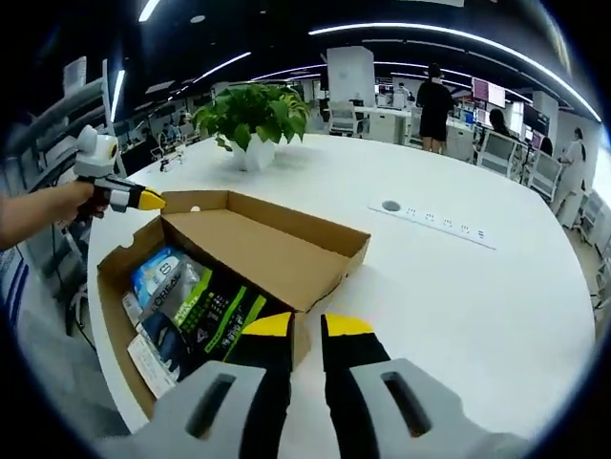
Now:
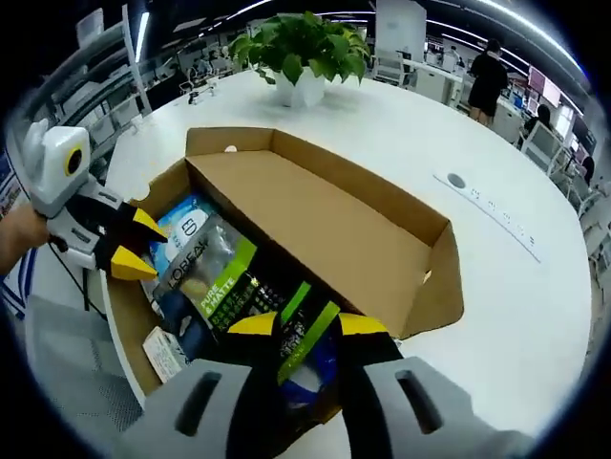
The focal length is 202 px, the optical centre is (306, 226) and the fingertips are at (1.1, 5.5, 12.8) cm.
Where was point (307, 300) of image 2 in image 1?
[244, 297]
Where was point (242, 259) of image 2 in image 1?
[204, 282]
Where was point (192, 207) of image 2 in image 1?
[167, 256]
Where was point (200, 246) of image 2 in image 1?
[175, 279]
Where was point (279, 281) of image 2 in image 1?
[227, 291]
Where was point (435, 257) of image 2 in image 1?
[353, 263]
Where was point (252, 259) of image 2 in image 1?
[210, 279]
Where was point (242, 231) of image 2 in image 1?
[204, 265]
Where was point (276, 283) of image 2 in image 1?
[225, 293]
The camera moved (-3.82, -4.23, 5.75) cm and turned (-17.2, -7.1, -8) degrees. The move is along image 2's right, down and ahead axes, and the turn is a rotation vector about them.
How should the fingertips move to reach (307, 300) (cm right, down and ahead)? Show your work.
Match in image 1: (244, 297)
Lens distortion: small
Without the rotation = (244, 297) rotated by (17.2, 7.1, 8) degrees = (269, 226)
Disparity in y = 226 - 300 = -74 px
Pixels from centre = 226 - 226 = 0 px
Depth = (focal length · move down - pixels from centre · move ahead) / disparity = (202 · (-4.23) - 0 · 5.75) / (-74) = (-854.46 - 0) / (-74) = -854.46 / (-74) = 11.5 cm
Right of the camera ≈ 0.1 cm
Down from the camera ≈ 4.4 cm
From the fingertips = (right, down, depth) - fingertips = (0.1, 4.4, 11.5) - (1.1, 5.5, 12.8) = (-1.0, -1.1, -1.3) cm
Would the fingertips close on that exact spot? maybe
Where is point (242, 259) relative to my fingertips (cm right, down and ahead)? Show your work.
Match in image 1: (204, 282)
Lens distortion: too large to triangulate
Estimated depth ≈ 15.6 cm
Right of the camera ≈ -5.2 cm
Down from the camera ≈ 2.7 cm
From the fingertips = (right, down, depth) - fingertips = (-5.2, 2.7, 15.6) - (1.1, 5.5, 12.8) = (-6.3, -2.8, 2.8) cm
Would the fingertips close on that exact spot? no
